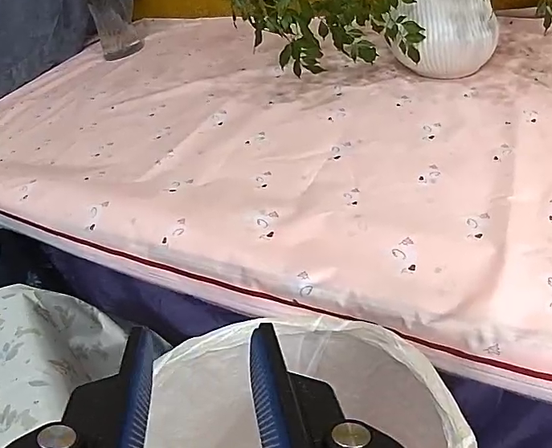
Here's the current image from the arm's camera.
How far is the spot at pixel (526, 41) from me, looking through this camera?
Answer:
68 cm
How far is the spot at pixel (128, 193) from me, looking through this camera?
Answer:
52 cm
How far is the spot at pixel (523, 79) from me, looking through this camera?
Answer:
58 cm
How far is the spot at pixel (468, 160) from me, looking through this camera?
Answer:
47 cm
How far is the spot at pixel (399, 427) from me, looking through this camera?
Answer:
37 cm
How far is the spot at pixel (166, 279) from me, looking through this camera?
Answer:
45 cm
